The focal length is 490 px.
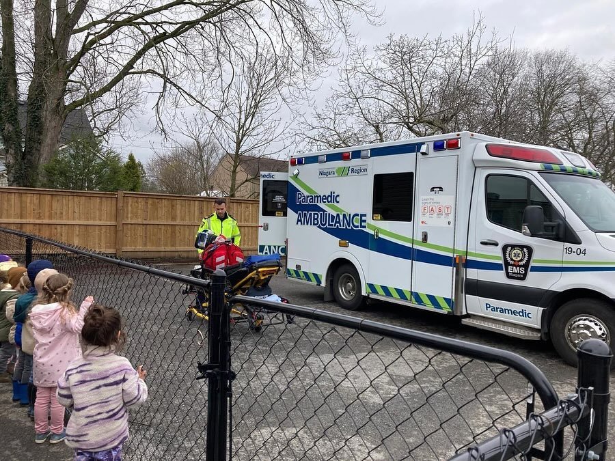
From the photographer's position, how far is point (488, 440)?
3.61 feet

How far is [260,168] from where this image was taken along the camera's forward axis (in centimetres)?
3225

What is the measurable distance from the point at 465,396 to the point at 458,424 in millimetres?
655

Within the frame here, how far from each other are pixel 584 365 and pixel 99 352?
222 cm

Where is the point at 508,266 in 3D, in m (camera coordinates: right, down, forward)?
(2.50, 0.45, 6.10)

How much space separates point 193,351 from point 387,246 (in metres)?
3.37

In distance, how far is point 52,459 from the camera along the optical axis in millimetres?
3318

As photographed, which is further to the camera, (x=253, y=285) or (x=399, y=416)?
(x=253, y=285)

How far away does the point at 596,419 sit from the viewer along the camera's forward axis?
49.4 inches

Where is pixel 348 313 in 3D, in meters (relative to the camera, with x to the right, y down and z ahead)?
(0.70, 1.42, 8.41)

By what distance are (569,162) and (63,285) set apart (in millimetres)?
6209

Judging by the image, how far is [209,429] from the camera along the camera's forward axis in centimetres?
221

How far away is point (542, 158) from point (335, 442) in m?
4.64

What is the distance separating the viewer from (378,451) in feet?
11.8

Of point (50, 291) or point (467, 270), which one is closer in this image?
point (50, 291)

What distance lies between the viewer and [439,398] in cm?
461

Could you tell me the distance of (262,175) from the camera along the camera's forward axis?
1097 centimetres

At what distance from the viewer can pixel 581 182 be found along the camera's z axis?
636 cm

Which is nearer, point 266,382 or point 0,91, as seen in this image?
point 266,382

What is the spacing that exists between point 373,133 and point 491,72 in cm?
508

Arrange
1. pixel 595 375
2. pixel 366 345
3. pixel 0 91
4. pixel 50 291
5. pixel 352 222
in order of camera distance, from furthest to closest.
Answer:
1. pixel 0 91
2. pixel 352 222
3. pixel 366 345
4. pixel 50 291
5. pixel 595 375

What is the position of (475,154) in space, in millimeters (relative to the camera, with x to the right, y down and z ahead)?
(2227, -1003, 6477)

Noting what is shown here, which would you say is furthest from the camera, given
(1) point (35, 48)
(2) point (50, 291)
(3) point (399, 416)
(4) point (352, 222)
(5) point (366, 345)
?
(1) point (35, 48)
